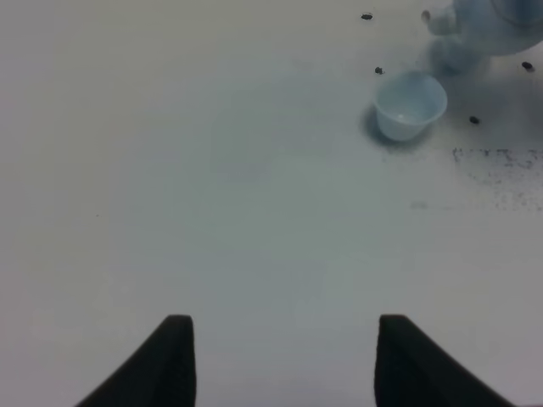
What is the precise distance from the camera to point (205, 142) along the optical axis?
1.282 ft

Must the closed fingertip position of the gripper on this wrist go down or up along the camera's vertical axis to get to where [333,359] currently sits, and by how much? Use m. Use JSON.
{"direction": "down", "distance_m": 0.058}

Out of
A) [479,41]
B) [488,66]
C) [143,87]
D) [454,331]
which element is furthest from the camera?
[488,66]

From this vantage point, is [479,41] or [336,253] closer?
[336,253]

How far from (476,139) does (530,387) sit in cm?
19.0

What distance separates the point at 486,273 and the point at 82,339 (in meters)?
0.25

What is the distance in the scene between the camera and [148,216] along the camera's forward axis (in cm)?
35.1

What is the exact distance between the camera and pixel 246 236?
34.5 cm

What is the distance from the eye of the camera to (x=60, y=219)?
348 mm

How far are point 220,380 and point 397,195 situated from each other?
0.18m

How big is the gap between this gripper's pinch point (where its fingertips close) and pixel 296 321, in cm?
19.2

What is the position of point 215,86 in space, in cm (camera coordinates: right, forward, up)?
(-5.0, 42.5, 9.9)

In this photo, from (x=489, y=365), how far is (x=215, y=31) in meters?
0.35

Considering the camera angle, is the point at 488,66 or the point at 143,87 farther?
the point at 488,66

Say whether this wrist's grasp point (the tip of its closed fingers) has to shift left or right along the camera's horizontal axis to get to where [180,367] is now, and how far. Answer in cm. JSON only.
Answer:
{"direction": "left", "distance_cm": 2.3}

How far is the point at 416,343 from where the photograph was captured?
4.04 inches

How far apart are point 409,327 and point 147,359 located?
0.178ft

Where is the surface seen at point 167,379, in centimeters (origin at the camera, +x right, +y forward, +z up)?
(-2.0, 9.6, -3.2)

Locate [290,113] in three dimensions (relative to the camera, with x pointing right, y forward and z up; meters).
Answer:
(0.011, 0.411, 0.075)

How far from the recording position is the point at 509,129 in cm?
41.0

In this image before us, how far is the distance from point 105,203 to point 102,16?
0.696ft

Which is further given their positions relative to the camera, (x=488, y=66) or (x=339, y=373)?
(x=488, y=66)

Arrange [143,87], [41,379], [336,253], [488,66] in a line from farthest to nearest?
[488,66]
[143,87]
[336,253]
[41,379]

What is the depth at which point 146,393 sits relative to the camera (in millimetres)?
86

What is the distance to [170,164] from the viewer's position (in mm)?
377

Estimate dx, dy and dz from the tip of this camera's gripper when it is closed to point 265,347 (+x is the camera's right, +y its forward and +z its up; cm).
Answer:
(-1.0, 17.8, -5.2)

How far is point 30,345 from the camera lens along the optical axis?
298 mm
